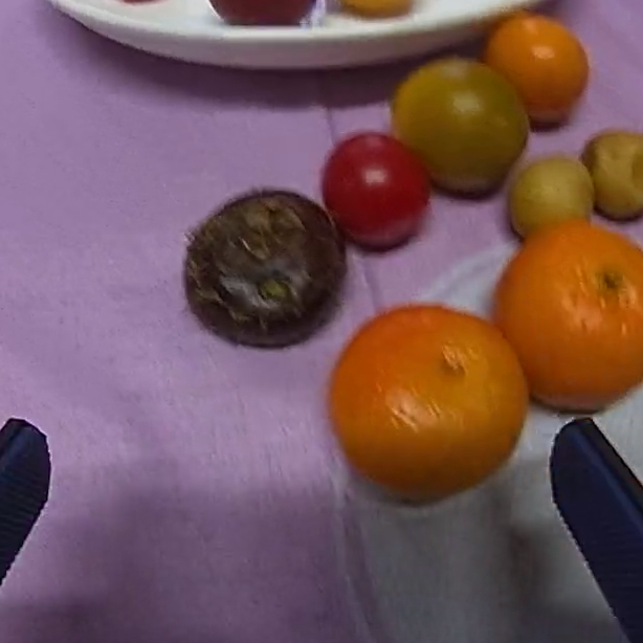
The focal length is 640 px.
Q1. Moving the orange at pixel (429, 401) the least distance sideways to touch a side border, which border, right or left, would it touch?
A1. right

Q2. Turned upside down by a half turn, would the image show the orange at pixel (429, 401) in its right half?
A2. no

